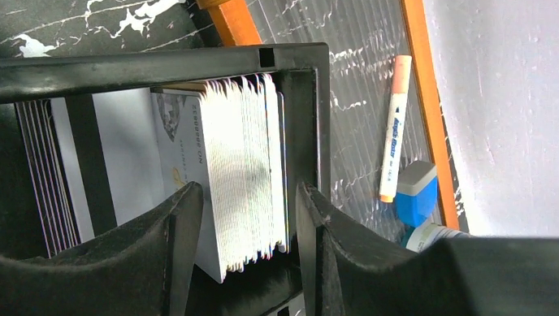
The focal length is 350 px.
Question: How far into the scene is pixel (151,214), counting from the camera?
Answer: 10.3 cm.

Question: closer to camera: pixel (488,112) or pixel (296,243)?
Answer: Pixel (296,243).

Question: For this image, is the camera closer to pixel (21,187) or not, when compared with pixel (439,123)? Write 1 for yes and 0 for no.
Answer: 1

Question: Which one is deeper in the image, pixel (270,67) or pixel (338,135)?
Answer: Pixel (338,135).

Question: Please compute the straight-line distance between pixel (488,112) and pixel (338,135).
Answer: 22.1 cm.

